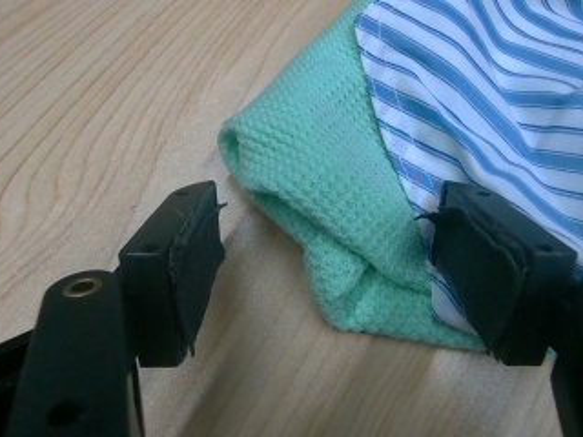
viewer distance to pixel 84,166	4.7in.
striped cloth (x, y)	552,110
